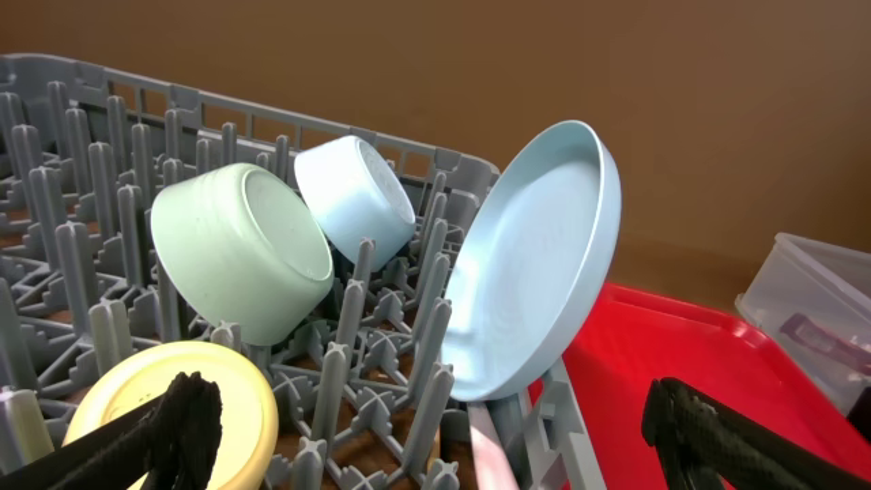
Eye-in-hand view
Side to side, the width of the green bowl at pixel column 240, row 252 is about 10 centimeters.
